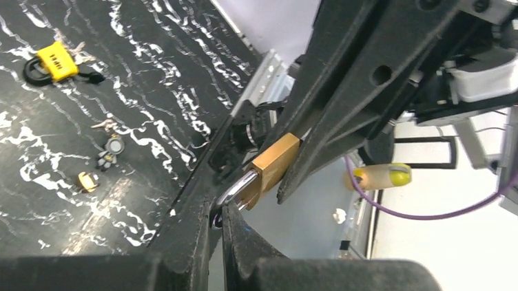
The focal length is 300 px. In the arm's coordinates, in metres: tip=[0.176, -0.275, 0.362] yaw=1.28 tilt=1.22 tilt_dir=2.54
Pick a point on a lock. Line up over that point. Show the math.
Lock: pixel (261, 178)
Spot straight below the gripper: (52, 223)
Gap right in the image ≈ 0.010 m
Gap up in the image ≈ 0.010 m
Image right, in the arm's axes = (cos(yaw), sin(yaw)) = (cos(1.28), sin(1.28)) = (0.287, 0.958)
Image up, in the arm's axes = (-sin(yaw), cos(yaw)) = (-0.958, 0.287)
Move = gap right · image right + gap up · image up = 0.010 · (0.287, 0.958) + 0.010 · (-0.958, 0.287) = (-0.007, 0.012) m
New position = tip + move = (0.176, -0.275) + (-0.007, 0.012) = (0.169, -0.263) m
Distance to move = √((-0.007)² + 0.012²) = 0.014 m
Lined up before the move (within 0.02 m)? 0.014 < 0.02, so yes
